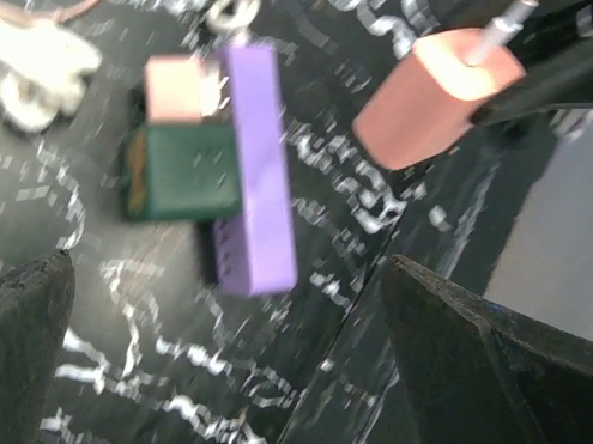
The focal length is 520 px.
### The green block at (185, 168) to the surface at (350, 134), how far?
Around 17.9 cm.

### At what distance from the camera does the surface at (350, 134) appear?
Around 42.2 cm.

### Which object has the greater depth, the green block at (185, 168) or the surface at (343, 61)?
The surface at (343, 61).

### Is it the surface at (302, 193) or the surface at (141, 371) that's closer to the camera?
The surface at (141, 371).

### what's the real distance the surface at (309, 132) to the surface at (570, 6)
Around 21.0 cm.

